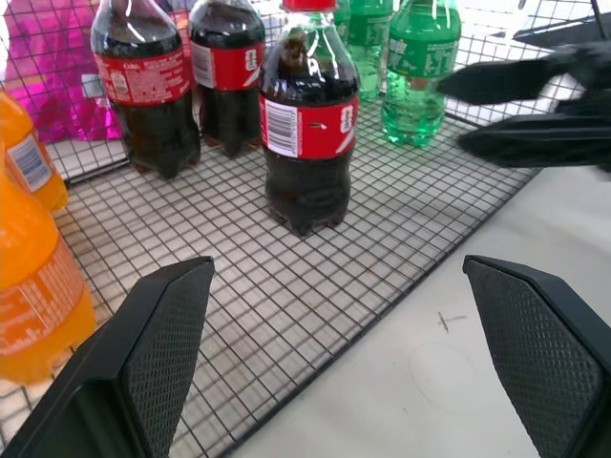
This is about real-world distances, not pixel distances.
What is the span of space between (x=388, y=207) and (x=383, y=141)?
0.353ft

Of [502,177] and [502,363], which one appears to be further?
[502,177]

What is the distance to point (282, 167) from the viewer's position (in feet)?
0.79

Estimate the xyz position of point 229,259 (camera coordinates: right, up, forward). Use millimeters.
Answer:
(-51, -19, 255)

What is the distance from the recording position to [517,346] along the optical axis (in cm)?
7.9

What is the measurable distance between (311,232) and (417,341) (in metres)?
0.11

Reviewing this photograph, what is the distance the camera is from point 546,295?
73mm

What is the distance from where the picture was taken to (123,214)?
0.29 meters

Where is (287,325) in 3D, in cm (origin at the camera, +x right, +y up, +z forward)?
(-1.0, -5.5, 21.6)

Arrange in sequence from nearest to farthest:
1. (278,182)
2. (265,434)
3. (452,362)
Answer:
(265,434) < (452,362) < (278,182)

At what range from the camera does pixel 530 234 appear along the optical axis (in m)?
0.28

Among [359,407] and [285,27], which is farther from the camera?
[285,27]

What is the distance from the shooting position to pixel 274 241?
26.8 cm

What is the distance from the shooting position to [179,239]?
268mm

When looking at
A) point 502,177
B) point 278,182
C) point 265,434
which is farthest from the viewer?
point 502,177

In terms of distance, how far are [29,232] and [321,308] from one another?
0.15 m

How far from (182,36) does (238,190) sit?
124mm

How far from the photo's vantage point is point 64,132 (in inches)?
14.14

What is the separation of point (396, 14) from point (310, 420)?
0.32 metres

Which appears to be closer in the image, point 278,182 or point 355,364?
point 355,364

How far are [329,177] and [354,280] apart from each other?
68mm

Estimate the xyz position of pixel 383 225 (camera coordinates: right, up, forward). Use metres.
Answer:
(0.058, 0.004, 0.282)

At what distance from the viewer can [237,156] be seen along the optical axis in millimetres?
350
